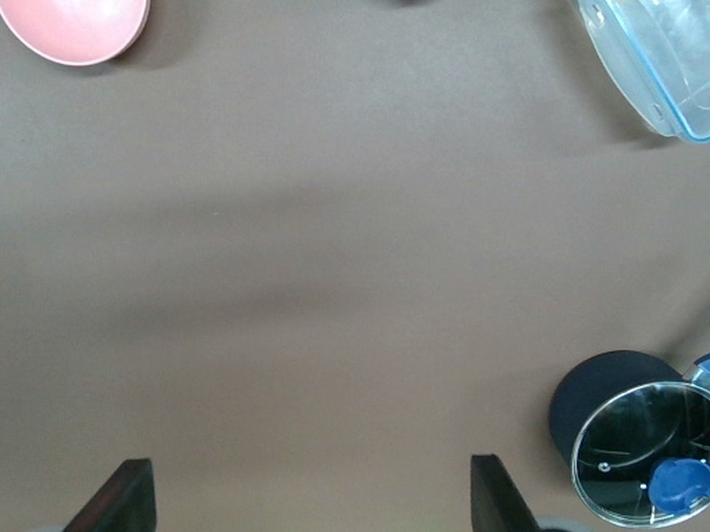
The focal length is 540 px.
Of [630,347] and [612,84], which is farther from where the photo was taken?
[630,347]

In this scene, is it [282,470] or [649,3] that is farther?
[282,470]

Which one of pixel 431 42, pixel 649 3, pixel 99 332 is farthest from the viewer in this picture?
pixel 99 332

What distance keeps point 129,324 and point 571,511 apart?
1.882 feet

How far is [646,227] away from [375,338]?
31.0 cm

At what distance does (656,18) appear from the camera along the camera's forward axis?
17.90 inches

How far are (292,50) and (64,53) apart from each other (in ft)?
0.680

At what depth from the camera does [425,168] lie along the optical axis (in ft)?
1.798

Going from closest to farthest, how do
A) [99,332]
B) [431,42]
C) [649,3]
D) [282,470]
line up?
[649,3] → [431,42] → [99,332] → [282,470]

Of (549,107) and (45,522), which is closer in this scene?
(549,107)

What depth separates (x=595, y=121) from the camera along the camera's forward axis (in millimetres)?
535

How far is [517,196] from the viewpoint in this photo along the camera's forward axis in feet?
1.821

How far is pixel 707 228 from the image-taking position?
56.3 cm

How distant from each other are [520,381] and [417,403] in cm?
11.9

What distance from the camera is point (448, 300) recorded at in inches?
23.06

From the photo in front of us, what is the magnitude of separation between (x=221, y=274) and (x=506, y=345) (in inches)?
12.71

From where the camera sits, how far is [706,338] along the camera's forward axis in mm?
598

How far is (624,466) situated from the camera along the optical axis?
0.574m

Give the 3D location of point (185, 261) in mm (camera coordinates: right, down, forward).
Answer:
(-182, -4, 575)

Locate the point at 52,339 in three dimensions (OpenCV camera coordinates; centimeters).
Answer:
(-34.1, 8.3, 59.9)

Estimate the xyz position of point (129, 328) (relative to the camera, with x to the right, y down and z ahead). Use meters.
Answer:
(-0.251, 0.070, 0.595)

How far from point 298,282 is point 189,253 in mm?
119

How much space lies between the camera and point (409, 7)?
50.9 cm
